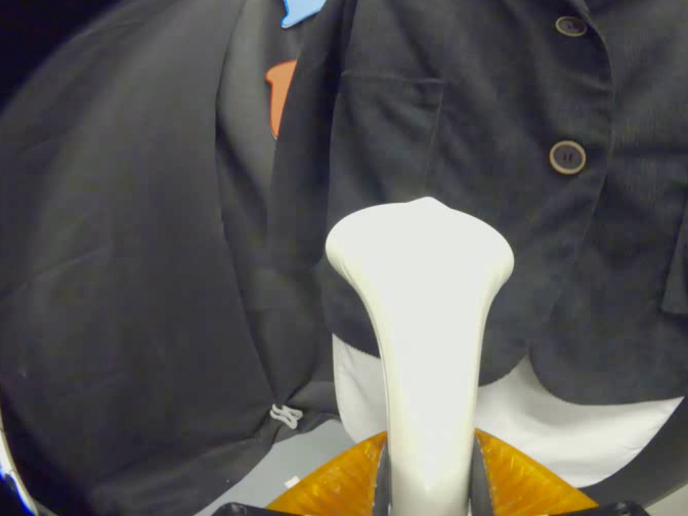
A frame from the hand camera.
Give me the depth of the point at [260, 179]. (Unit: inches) The z-distance from the camera to the point at [260, 179] is 31.9 in.
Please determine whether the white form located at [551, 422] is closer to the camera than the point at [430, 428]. no
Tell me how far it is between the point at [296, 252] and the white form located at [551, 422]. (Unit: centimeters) As the crow flies, the point at [296, 252] to the white form located at [551, 422] is 29.2 cm.
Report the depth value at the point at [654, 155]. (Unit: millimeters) In this image, the depth of the point at [654, 155] is roughly 133 mm.
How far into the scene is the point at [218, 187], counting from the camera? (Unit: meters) The depth of the point at [218, 187] is 0.862 m.
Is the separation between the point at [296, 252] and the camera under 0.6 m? yes
